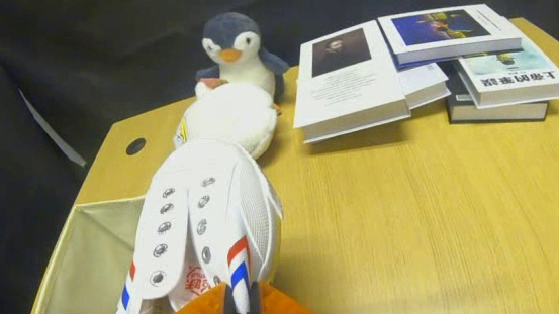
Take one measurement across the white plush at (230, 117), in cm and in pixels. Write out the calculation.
True span ≈ 15.1 cm
Edges: (185, 112), (276, 123)
Span in the image = √((276 − 185)² + (123 − 112)²) = 92 px
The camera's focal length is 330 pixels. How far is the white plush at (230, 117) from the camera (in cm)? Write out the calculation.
Depth = focal length × true span / span in the image = 330 × 15.1 / 92 = 54.2 cm
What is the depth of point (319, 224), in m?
0.42
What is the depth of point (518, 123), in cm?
37.4
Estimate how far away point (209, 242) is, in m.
0.15
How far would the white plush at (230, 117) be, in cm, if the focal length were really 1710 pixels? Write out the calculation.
Depth = focal length × true span / span in the image = 1710 × 15.1 / 92 = 280.7 cm
